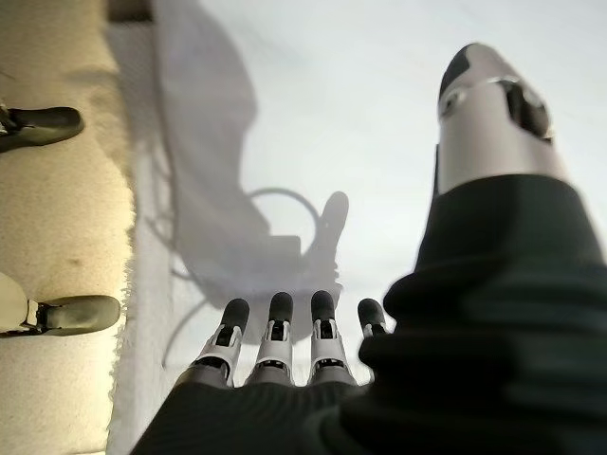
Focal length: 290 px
Out of the spot at (423, 76) and the spot at (20, 406), which one is the farther away? -> The spot at (20, 406).
Give me the range from the camera to the cloth at (331, 114). Use centimeters. -> ~22.8 cm.
For this image, determine the depth of the spot at (400, 207). Use centimeters. -> ~21.6 cm.
What's the camera's distance to the spot at (234, 208) (centimeters)? -> ~20.6 cm.
